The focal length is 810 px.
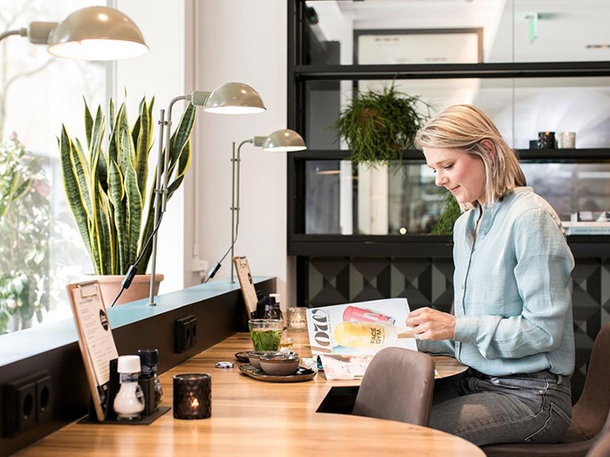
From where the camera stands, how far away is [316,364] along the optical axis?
97.0 inches

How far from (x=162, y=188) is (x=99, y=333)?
990 millimetres

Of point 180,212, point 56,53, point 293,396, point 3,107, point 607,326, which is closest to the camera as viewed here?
point 56,53

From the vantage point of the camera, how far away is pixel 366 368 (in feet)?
7.74

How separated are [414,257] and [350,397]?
171cm

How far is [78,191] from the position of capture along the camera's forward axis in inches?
138

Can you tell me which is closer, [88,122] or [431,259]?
[88,122]

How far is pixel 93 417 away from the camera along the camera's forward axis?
5.68 feet

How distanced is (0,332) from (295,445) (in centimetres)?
227

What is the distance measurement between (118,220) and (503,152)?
6.02ft

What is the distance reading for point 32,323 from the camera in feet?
12.1

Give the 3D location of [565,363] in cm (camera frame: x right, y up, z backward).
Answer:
(72, -37, -225)

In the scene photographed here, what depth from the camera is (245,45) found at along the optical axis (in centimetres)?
456

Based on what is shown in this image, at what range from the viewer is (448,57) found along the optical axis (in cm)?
453

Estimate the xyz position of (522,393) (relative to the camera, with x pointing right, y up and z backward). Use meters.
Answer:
(0.60, -0.45, -2.23)

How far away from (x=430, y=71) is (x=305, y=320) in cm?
170

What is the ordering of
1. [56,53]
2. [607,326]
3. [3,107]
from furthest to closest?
[3,107] → [607,326] → [56,53]

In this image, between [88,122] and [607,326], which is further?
[88,122]

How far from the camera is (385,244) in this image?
4466 millimetres

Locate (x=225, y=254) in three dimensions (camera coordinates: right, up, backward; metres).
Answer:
(-0.40, -0.13, -4.14)

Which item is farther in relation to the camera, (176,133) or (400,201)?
(400,201)

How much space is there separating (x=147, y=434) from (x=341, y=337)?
3.43ft

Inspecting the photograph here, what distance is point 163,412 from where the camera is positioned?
70.6 inches
